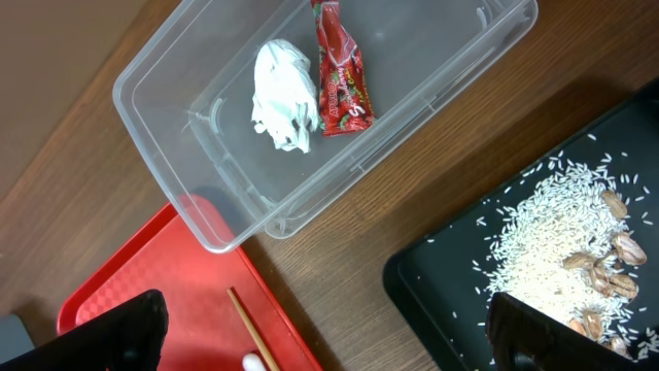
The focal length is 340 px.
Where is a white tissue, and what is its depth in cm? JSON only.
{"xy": [284, 94], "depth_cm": 31.9}
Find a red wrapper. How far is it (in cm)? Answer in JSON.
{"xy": [346, 109], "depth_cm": 31.1}
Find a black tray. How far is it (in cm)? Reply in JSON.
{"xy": [430, 277], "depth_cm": 30.5}
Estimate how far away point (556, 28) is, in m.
0.278
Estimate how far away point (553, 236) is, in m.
0.274
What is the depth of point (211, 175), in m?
0.365
